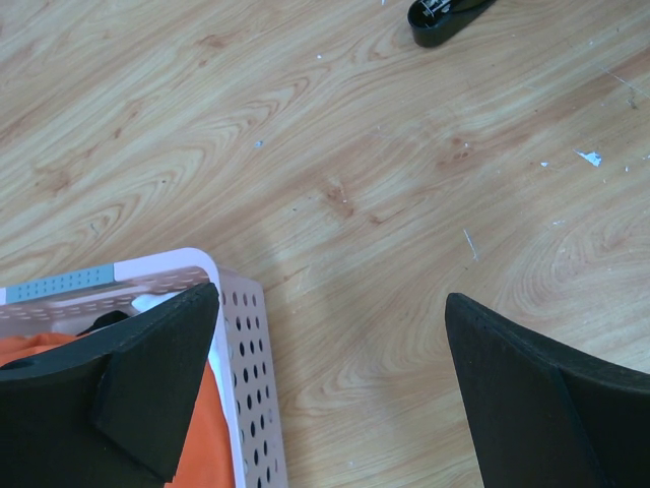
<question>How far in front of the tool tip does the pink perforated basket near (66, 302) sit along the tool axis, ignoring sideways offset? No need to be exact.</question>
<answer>Close to 5 cm.</answer>
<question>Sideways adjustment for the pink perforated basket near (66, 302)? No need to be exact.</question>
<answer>From here, 18 cm to the left.</answer>
